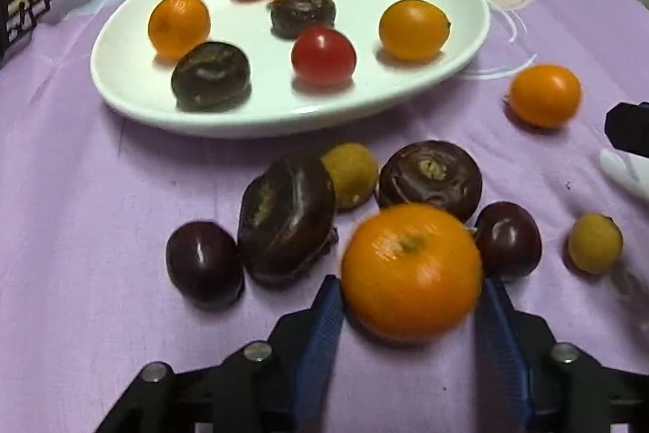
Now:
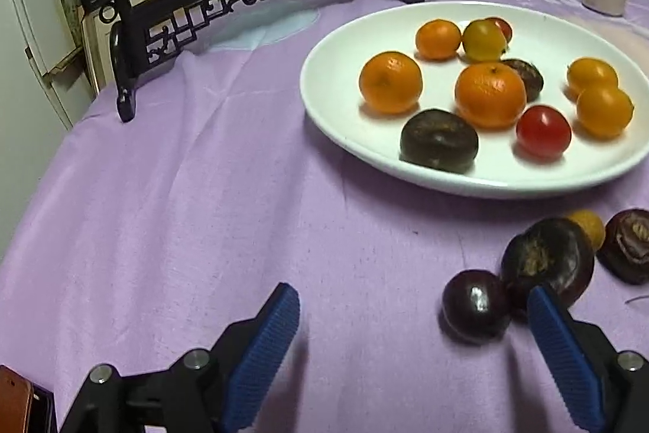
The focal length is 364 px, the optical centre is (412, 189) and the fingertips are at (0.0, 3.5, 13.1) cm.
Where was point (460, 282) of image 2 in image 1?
[182, 236]
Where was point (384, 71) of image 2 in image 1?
[166, 14]
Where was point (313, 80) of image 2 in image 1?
[114, 33]
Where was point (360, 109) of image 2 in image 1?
[155, 57]
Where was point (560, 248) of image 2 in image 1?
[287, 191]
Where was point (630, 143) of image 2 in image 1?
[443, 64]
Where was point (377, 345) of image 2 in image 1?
[111, 311]
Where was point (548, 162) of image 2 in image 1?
[329, 91]
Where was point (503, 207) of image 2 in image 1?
[270, 147]
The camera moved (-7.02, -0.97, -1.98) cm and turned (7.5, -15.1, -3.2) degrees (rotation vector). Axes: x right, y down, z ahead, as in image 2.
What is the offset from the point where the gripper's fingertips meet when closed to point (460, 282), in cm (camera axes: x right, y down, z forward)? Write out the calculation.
Match in image 1: (182, 236)
Lens distortion: too large to triangulate
Depth ≈ 13.8 cm
Right of the camera = (x - centre x) * depth / focal length = (460 - 412) * 13.8 / 364 = 1.8 cm
Down from the camera = (y - centre y) * depth / focal length = (282 - 189) * 13.8 / 364 = 3.5 cm
From the fingertips = (right, down, depth) - fingertips = (1.8, 3.5, 13.8) - (0.0, 3.5, 13.1) = (1.8, 0.0, 0.7) cm
If I closed now, would that point be between the fingertips? maybe
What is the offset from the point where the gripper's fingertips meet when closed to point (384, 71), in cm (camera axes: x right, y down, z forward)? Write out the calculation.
Match in image 1: (166, 14)
Lens distortion: too large to triangulate
Depth ≈ 21.2 cm
Right of the camera ≈ -1.7 cm
Down from the camera ≈ -7.2 cm
From the fingertips = (right, down, depth) - fingertips = (-1.7, -7.2, 21.2) - (0.0, 3.5, 13.1) = (-1.7, -10.7, 8.1) cm
If I closed now, would that point be between the fingertips? no
